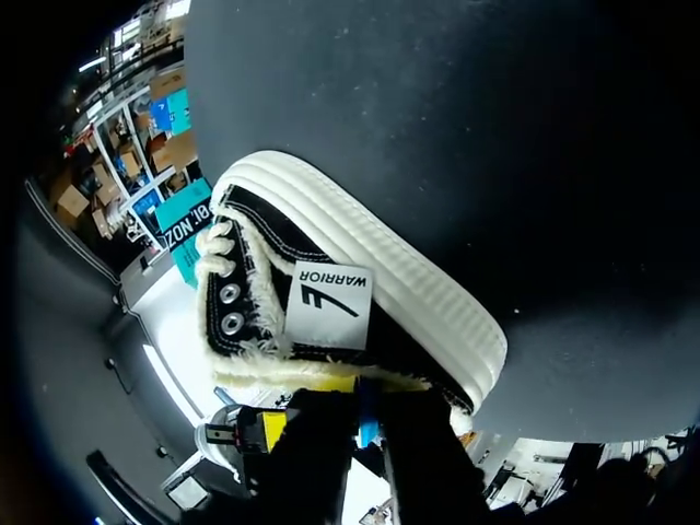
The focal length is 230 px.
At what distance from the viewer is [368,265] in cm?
10.6

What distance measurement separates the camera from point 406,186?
9.1 centimetres

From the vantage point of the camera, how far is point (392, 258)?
0.350ft

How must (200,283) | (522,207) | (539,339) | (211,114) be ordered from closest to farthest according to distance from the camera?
(522,207), (539,339), (200,283), (211,114)

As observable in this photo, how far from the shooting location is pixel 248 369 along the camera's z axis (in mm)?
85

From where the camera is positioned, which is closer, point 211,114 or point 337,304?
point 337,304

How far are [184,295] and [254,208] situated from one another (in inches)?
144.60

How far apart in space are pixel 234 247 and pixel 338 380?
0.304ft

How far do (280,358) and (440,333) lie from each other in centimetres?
6.8

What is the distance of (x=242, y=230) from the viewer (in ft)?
0.390

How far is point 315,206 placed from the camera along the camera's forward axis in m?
0.116

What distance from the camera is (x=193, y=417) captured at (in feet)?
6.445

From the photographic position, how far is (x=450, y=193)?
78 mm

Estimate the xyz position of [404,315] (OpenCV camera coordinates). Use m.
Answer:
(0.017, 0.016, 0.095)

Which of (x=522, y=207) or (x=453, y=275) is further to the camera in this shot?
(x=453, y=275)

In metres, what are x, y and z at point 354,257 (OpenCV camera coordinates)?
(-0.004, -0.010, 0.108)

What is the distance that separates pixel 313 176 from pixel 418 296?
0.292 ft

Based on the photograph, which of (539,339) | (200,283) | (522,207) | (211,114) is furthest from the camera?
(211,114)

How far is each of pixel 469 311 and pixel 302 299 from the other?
0.250 ft

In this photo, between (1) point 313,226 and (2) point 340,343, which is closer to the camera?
(2) point 340,343

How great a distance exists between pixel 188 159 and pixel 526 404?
5.604ft

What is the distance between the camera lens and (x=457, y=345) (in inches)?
3.51

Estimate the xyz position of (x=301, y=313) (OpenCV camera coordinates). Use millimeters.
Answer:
(-28, 15, 99)
